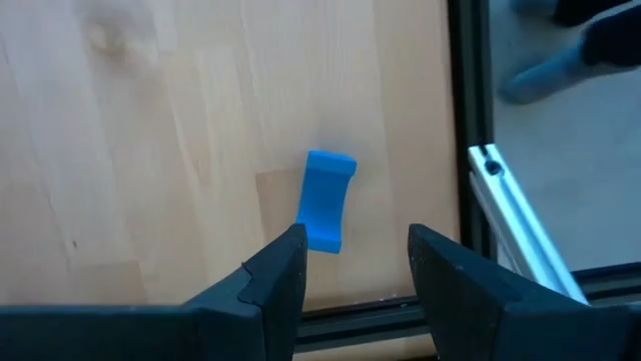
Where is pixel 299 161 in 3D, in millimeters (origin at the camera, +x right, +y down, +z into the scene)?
(-16, -16, 230)

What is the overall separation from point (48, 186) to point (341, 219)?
198 millimetres

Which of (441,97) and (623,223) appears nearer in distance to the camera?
(441,97)

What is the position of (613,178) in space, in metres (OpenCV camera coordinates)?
(0.764, -0.013, 0.844)

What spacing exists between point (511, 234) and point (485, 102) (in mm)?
96

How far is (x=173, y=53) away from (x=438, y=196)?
21.0 centimetres

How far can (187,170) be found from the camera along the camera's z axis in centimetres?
22.3

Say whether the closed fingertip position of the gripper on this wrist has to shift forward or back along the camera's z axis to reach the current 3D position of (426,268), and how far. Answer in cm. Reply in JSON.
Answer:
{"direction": "back", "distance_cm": 2.3}

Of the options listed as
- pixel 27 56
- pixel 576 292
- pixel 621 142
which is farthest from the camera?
pixel 621 142

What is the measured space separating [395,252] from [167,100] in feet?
0.638

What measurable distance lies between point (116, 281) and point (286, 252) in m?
0.210

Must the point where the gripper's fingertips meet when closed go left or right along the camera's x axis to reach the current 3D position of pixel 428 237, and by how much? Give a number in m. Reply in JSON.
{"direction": "right", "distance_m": 0.020}

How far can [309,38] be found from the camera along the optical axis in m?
0.217

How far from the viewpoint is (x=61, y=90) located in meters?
0.207

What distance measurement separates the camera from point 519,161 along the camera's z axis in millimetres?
816

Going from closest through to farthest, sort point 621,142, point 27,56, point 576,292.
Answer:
point 576,292 → point 27,56 → point 621,142

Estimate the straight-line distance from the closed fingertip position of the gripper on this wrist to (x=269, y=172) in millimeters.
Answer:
131

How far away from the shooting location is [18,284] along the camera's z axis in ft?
0.736

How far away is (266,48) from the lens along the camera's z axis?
21.6 centimetres

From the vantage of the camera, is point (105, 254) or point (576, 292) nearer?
point (576, 292)

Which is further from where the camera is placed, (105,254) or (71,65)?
(105,254)

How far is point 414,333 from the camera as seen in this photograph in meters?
0.243

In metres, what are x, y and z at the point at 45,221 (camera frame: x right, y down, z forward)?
(-0.190, 0.025, 0.219)

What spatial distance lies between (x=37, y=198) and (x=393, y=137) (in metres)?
0.248

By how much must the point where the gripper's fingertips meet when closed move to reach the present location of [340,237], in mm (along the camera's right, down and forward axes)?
(1, 16, 106)

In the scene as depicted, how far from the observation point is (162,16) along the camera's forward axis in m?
0.206

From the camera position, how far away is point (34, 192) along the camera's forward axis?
21.6 cm
